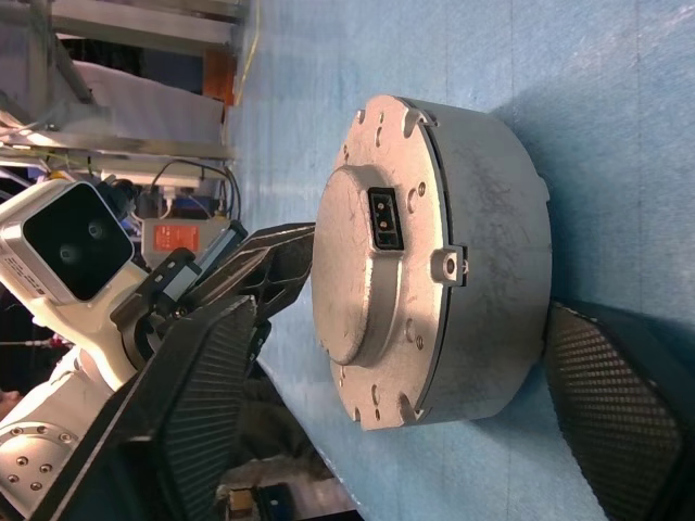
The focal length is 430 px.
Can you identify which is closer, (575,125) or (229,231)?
(575,125)

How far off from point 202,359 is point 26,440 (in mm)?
210

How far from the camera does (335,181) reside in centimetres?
11.7

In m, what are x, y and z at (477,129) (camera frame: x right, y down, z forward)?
(0.031, -0.030, 0.097)

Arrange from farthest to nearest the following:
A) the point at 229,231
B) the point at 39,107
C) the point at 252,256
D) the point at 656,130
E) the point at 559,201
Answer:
the point at 39,107, the point at 229,231, the point at 252,256, the point at 559,201, the point at 656,130

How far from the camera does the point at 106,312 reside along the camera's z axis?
0.185 meters

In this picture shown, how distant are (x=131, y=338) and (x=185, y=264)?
1.45 inches

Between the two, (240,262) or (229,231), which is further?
(229,231)

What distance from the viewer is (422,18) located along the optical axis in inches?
6.66

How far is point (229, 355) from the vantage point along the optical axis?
3.36 inches

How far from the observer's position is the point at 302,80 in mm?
352

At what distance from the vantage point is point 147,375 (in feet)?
0.223

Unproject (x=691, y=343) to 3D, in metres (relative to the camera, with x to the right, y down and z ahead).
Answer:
(0.066, 0.015, 0.080)

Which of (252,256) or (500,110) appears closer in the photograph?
(500,110)

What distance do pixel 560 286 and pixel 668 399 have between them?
0.154 feet

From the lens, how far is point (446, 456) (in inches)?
5.75

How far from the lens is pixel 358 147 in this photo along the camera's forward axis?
0.124 m

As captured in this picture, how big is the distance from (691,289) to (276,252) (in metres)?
0.110

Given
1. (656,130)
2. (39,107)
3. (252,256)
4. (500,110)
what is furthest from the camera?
(39,107)

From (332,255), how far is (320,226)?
0.044 ft

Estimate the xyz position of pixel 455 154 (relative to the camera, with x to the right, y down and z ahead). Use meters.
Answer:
(0.024, -0.022, 0.090)

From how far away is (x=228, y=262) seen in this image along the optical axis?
0.158m
